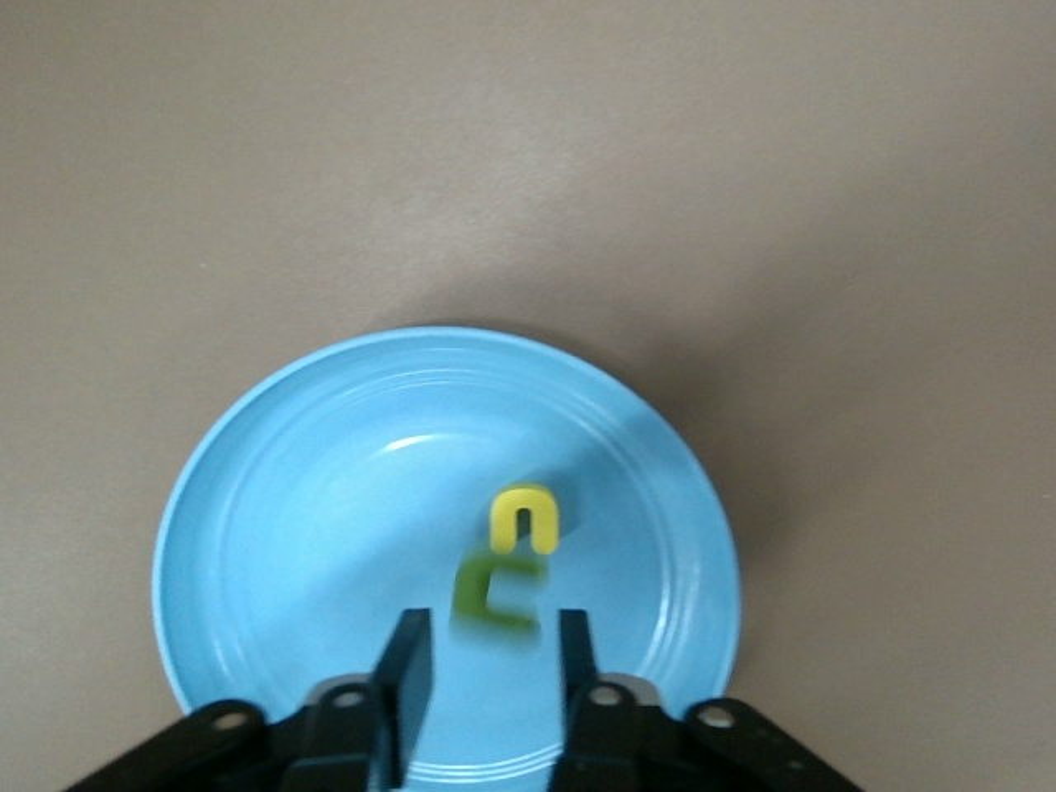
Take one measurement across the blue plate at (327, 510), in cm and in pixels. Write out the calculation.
True size ~ 19.2 cm
Edge pixels: (187, 464), (732, 656)
Size in pixels = sqrt((732 - 187)**2 + (656 - 464)**2) = 578 px
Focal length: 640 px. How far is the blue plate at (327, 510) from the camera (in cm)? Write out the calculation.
Distance = focal length * true size / size in pixels = 640 * 19.2 / 578 = 21.3 cm
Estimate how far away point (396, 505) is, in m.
0.226
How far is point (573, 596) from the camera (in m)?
0.230
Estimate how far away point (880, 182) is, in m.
0.211
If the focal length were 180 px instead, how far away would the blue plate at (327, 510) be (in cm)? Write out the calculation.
Distance = focal length * true size / size in pixels = 180 * 19.2 / 578 = 6.0 cm
